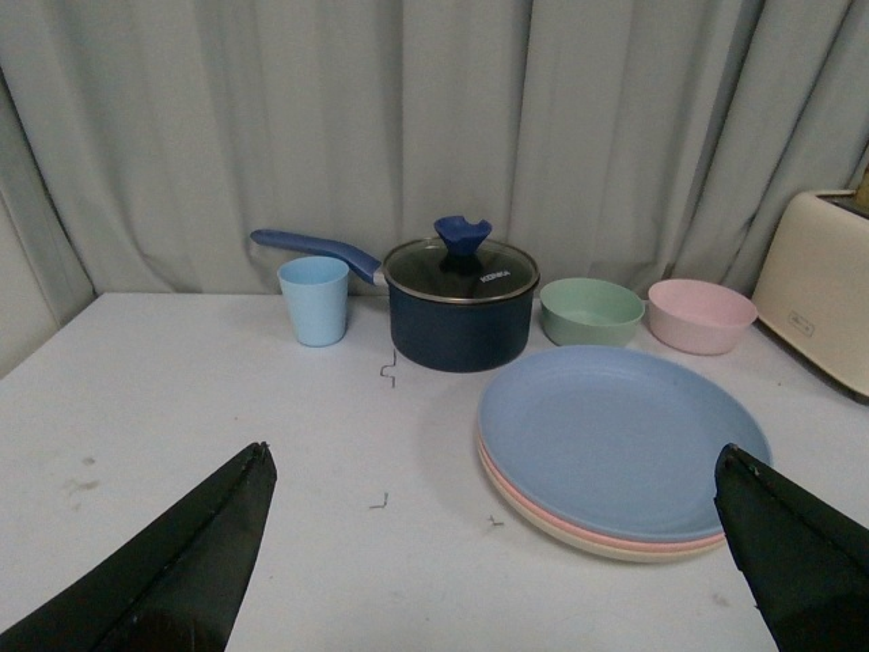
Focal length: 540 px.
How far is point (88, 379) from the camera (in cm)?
55.2
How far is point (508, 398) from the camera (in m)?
0.490
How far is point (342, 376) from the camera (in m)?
0.563
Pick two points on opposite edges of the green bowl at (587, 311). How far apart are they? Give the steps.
Physical span: about 11.3 cm
Edges: (541, 310), (642, 313)
Span in the image = sqrt((642 - 541)^2 + (313 - 310)^2) = 101 px
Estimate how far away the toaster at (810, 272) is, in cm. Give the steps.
Physical span: about 18.9 cm
Edges: (810, 193), (810, 361)
Span in the image = 361 - 193 = 168 px
Distance = focal length * physical span / span in the image = 540 * 18.9 / 168 = 60.8 cm
